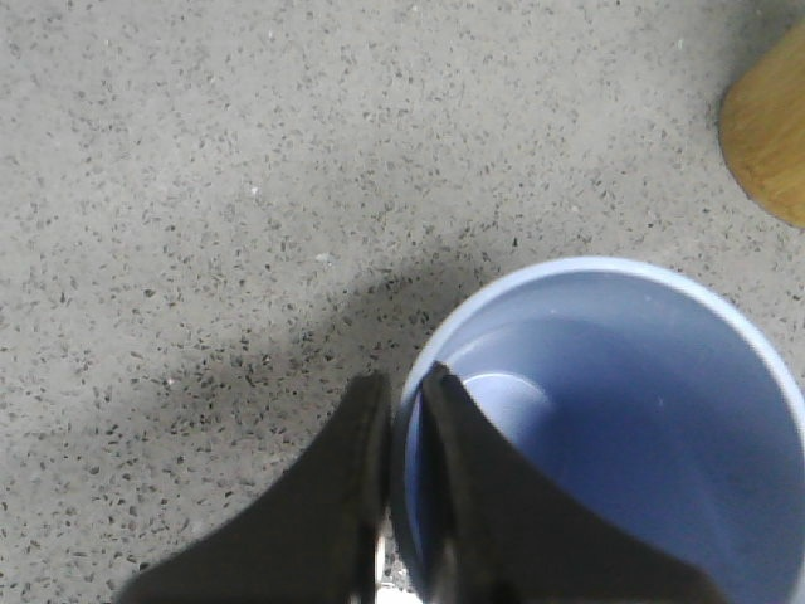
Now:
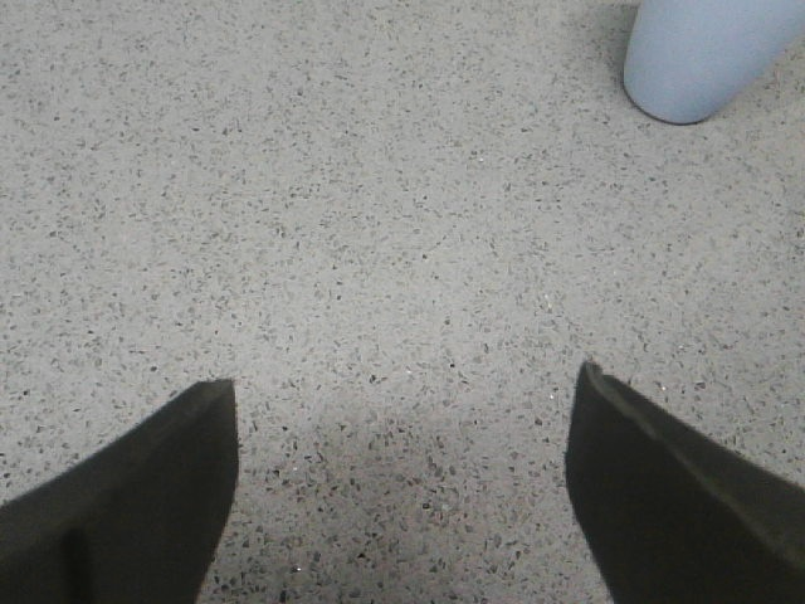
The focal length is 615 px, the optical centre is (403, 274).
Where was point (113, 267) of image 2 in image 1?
out of view
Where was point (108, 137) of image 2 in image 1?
out of view
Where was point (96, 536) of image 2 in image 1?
on the gripper
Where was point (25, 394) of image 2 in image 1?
out of view
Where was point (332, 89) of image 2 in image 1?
out of view
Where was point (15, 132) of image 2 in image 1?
out of view
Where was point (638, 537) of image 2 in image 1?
on the gripper
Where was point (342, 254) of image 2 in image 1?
out of view
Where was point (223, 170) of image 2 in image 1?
out of view
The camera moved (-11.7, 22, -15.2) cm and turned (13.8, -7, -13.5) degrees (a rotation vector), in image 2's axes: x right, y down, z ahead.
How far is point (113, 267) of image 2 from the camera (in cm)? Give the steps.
Match in image 1: out of view, so can't triangulate
Estimated depth: about 26.3 cm
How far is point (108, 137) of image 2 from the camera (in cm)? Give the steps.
Match in image 1: out of view, so can't triangulate
Estimated depth: about 29.3 cm
